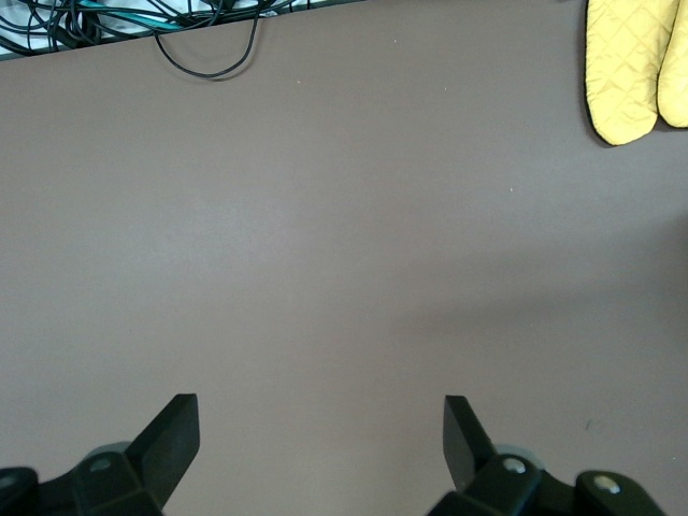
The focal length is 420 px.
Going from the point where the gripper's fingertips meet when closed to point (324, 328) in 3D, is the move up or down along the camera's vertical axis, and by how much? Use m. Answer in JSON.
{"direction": "down", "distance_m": 0.038}

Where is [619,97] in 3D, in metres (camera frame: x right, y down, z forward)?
(0.393, -0.239, 0.596)

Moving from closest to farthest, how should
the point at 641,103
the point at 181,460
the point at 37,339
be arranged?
the point at 181,460 < the point at 641,103 < the point at 37,339

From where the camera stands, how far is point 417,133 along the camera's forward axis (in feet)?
2.035

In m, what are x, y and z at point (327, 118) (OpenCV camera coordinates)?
(-0.030, -0.215, 0.623)

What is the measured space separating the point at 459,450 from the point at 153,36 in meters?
0.718

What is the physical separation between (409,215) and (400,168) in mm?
72

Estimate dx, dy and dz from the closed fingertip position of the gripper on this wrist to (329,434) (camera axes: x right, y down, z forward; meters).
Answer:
(-0.017, 0.204, 0.479)

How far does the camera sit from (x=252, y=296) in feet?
2.087

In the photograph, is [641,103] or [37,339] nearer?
[641,103]

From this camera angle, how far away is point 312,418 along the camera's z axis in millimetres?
642

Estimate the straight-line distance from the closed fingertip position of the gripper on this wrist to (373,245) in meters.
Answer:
0.475

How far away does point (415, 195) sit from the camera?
624 mm

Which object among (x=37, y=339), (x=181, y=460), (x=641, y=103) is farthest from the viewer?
(x=37, y=339)

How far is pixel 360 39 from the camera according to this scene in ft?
2.023

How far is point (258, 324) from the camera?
63.8cm

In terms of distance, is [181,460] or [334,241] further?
[334,241]

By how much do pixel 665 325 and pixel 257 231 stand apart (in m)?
0.634

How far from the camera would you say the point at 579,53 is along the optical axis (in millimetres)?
609

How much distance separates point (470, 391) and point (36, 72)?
822 mm

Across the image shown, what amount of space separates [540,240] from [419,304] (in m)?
0.205

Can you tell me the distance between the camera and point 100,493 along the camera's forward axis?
0.302ft

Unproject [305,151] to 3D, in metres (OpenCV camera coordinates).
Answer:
(-0.062, -0.168, 0.625)

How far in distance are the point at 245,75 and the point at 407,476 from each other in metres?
0.662

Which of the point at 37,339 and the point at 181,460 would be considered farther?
the point at 37,339

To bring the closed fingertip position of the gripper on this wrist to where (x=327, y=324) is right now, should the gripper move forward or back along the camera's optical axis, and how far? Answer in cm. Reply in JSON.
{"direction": "forward", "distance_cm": 47.1}

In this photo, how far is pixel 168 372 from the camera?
64.5 centimetres
